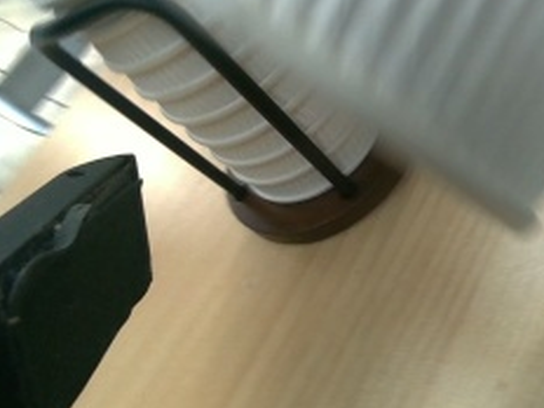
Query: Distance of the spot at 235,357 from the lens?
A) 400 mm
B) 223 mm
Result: B
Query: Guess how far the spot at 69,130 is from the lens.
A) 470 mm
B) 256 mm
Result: A
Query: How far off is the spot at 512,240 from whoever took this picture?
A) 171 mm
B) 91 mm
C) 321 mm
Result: A
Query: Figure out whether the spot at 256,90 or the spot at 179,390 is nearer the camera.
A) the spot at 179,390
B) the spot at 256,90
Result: B
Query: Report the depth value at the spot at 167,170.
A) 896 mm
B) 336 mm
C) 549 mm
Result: B
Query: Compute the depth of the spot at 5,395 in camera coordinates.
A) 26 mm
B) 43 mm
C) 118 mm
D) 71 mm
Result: D
